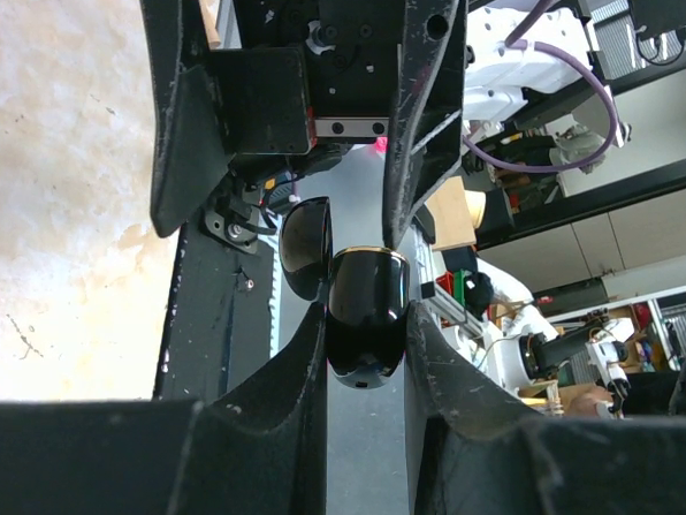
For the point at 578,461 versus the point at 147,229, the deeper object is the point at 147,229.
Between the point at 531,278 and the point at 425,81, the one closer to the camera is the point at 425,81.
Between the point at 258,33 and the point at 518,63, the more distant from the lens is the point at 518,63.
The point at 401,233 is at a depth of 17.5 cm.
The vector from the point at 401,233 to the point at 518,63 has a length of 30.0 cm.
